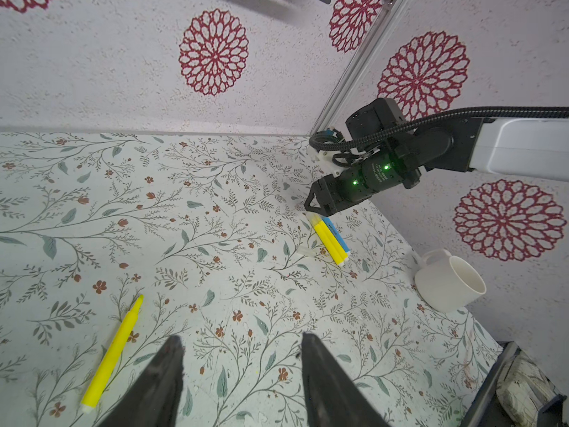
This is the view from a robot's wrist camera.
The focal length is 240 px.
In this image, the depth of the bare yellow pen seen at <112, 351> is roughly 25 centimetres.
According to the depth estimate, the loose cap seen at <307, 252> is 50 centimetres from the camera.
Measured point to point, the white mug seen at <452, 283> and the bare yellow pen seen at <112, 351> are 61 centimetres apart.
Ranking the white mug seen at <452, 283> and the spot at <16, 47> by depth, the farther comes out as the white mug seen at <452, 283>.
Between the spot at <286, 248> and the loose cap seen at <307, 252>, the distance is 5 centimetres.
